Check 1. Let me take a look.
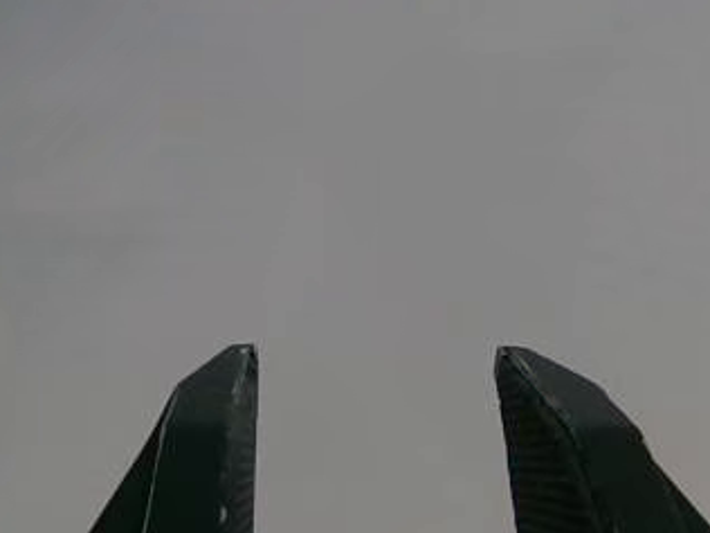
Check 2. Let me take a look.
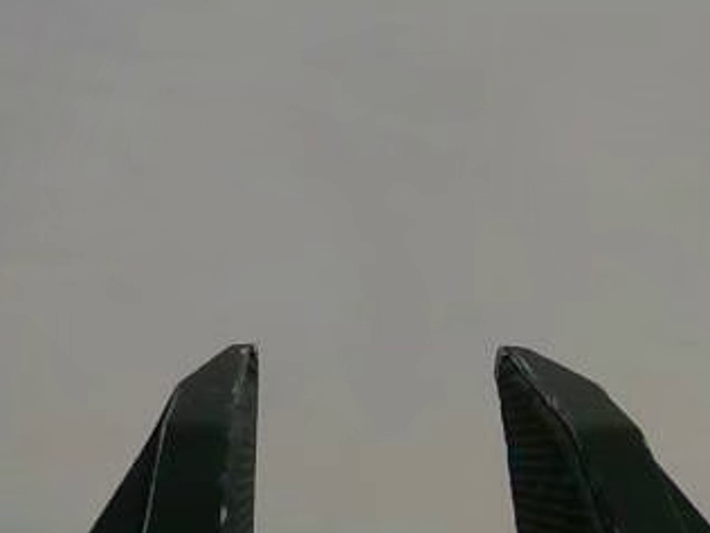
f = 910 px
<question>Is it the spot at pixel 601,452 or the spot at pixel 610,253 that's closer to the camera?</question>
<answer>Looks like the spot at pixel 601,452.</answer>
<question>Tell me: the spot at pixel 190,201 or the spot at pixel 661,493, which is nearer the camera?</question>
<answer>The nearer one is the spot at pixel 661,493.</answer>
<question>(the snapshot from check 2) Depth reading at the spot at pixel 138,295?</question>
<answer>I'd say 44.8 centimeters.</answer>
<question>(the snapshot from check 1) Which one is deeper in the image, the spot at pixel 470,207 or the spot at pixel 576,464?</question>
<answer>I'd go with the spot at pixel 470,207.</answer>
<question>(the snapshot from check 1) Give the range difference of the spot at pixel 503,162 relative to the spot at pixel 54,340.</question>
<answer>11.6 centimeters.</answer>
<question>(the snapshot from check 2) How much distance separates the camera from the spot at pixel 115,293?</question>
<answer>Looks like 44.8 centimeters.</answer>
